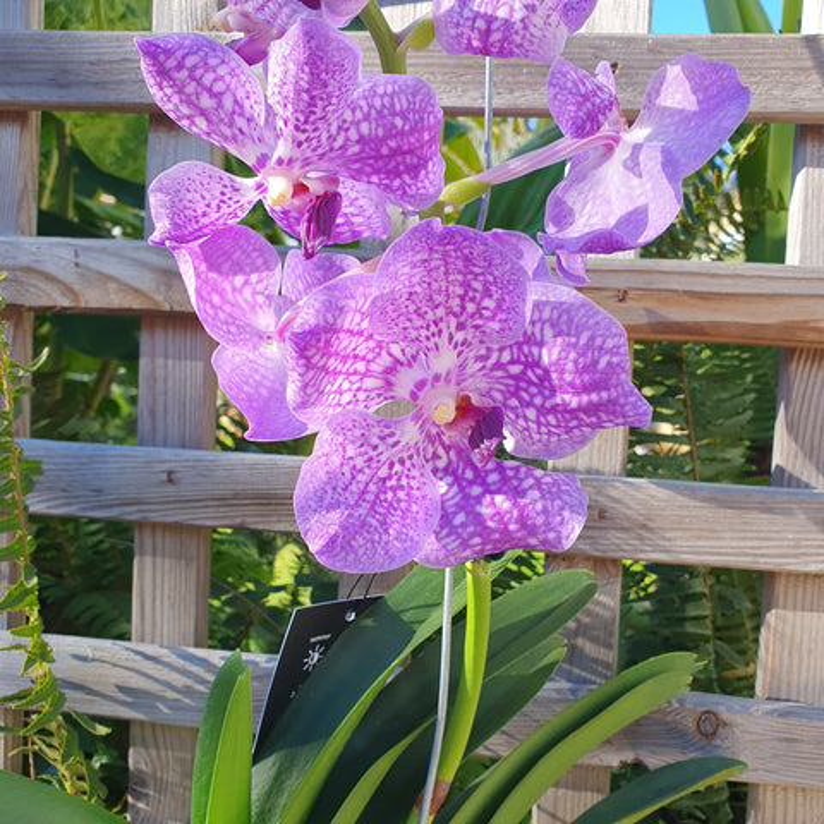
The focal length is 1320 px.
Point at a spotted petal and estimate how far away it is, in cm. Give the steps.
Position in the image: (563, 376)
Edge pixels: (546, 457), (581, 296)
Size in pixels = √((581 - 546)² + (457 - 296)²) = 165 px
Physical size ≈ 4.4 cm
Distance from the camera = focal length × physical size / size in pixels = 1320 × 4.4 / 165 = 35.2 cm
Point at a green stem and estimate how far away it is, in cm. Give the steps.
Position in the image: (467, 677)
Edge pixels: (433, 814), (488, 562)
Size in pixels = √((488 - 433)² + (814 - 562)²) = 258 px
Physical size ≈ 8.0 cm
Distance from the camera = focal length × physical size / size in pixels = 1320 × 8.0 / 258 = 40.9 cm
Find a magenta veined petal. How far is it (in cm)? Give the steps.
Position in the image: (366, 495)
Edge pixels: (364, 412), (366, 570)
Size in pixels = √((366 - 364)² + (570 - 412)²) = 158 px
Physical size ≈ 4.2 cm
Distance from the camera = focal length × physical size / size in pixels = 1320 × 4.2 / 158 = 35.1 cm
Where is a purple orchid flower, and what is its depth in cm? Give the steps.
Position in the image: (454, 395)
Edge pixels: (313, 550), (557, 285)
Size in pixels = √((557 - 313)² + (550 - 285)²) = 360 px
Physical size ≈ 9.7 cm
Distance from the camera = focal length × physical size / size in pixels = 1320 × 9.7 / 360 = 35.6 cm
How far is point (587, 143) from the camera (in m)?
0.381
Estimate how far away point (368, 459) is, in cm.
35.7
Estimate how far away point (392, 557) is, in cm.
34.9
